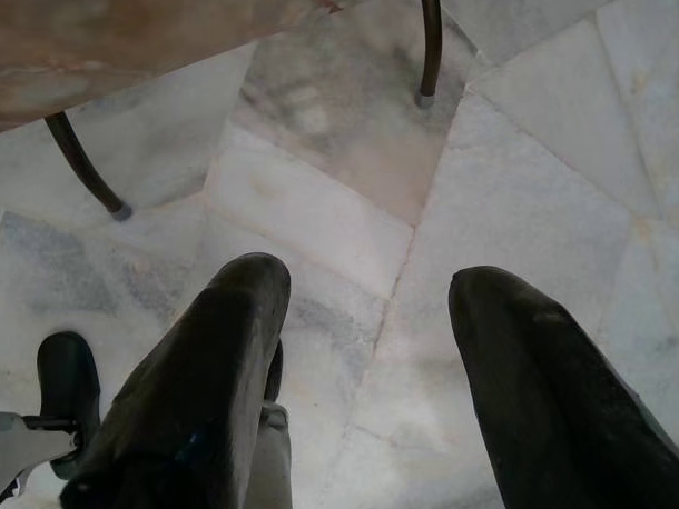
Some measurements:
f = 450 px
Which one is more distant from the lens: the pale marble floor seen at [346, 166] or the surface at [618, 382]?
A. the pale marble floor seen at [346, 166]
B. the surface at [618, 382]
A

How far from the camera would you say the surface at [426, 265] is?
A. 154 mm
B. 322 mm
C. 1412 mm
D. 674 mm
D

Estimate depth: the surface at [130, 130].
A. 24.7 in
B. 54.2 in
A

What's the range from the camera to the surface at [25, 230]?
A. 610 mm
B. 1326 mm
A

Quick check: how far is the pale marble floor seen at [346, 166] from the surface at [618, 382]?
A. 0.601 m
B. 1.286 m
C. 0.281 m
A

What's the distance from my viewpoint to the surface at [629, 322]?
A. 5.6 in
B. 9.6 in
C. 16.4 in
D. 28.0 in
D

